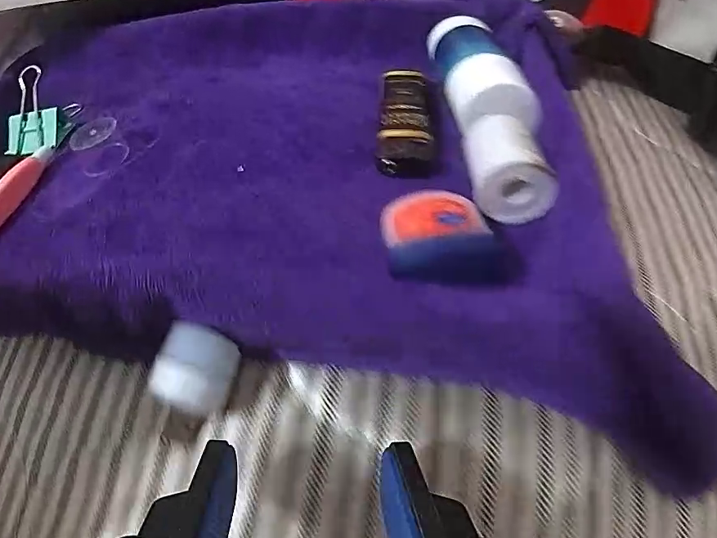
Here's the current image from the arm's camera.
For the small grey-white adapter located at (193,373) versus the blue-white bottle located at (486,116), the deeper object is the blue-white bottle.
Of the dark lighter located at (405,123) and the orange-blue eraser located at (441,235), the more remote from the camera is the dark lighter.
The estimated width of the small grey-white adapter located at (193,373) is 0.9 in.
